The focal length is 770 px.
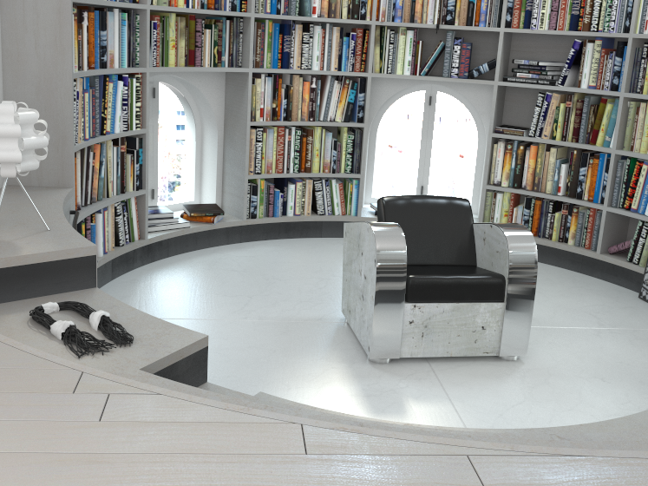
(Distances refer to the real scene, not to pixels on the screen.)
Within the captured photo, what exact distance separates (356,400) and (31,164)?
168cm

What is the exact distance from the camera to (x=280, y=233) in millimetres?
5881

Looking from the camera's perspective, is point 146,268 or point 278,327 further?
point 146,268

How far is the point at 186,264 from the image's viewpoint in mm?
5132

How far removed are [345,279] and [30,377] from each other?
2.52 metres

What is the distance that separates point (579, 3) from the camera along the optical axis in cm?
525

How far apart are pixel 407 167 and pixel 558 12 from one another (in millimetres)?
25929

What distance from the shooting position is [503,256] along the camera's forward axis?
3828 millimetres

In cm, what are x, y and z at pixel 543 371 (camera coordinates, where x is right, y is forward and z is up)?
(107, 382, -63)

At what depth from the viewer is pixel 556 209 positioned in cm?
572

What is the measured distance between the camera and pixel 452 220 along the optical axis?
4.20 metres

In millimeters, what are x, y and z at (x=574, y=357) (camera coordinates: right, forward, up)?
(1293, 4027, -587)

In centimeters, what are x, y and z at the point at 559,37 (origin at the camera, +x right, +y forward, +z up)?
(172, 564, 151)

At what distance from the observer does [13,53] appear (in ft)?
12.4

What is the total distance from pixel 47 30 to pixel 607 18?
3567 mm

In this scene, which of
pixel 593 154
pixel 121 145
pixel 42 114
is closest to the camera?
pixel 42 114

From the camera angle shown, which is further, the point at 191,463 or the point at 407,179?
the point at 407,179

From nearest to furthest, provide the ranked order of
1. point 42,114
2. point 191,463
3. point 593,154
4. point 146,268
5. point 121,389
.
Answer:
point 191,463, point 121,389, point 42,114, point 146,268, point 593,154

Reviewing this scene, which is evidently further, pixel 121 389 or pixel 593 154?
pixel 593 154

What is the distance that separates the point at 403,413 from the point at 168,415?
174 cm

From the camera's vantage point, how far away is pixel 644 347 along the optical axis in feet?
13.8

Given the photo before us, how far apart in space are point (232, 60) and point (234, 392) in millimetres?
3332

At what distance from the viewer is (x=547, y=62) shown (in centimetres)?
548
